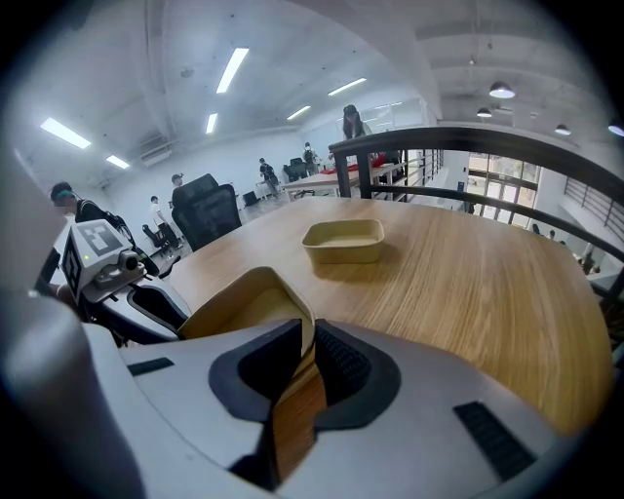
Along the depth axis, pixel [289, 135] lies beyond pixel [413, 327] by 4820 millimetres.
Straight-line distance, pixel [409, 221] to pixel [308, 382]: 426 millimetres.
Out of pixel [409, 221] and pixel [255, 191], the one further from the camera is pixel [255, 191].
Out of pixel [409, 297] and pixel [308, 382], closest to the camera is pixel [308, 382].
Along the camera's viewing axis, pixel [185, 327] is 135 millimetres out.
